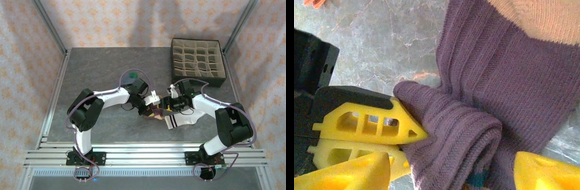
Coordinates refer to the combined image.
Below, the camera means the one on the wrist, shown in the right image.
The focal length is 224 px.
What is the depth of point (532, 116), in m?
0.12
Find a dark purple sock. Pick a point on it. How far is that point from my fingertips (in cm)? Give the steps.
Where the fingertips would meet: pixel (452, 162), depth ≈ 9.3 cm
Dark purple sock: pixel (506, 75), depth ≈ 12.5 cm
Ahead = object depth - fingertip depth = 12.5 - 9.3 = 3.2 cm
Right of the fingertips ≈ 3.0 cm
Down from the fingertips ≈ -3.7 cm
Straight-line distance = √(ahead² + right² + down²) = √(3.2² + 3.0² + (-3.7)²) = 5.7 cm
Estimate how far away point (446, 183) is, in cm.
10.8
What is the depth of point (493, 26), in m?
0.12
